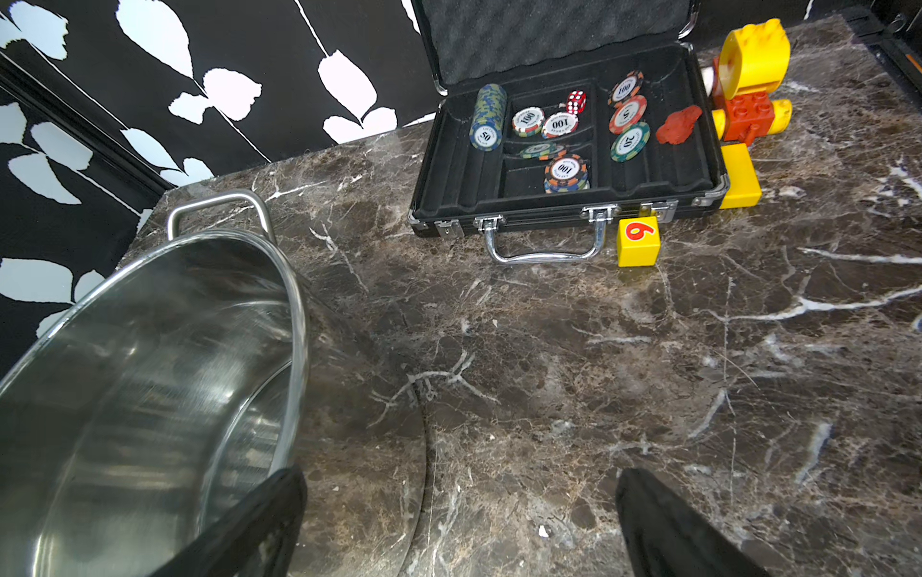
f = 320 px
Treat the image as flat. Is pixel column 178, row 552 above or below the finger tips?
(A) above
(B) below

(B)

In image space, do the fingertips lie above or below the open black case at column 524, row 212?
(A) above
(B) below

(B)

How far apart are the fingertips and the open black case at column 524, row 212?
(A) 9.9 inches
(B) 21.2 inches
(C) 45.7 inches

(A)

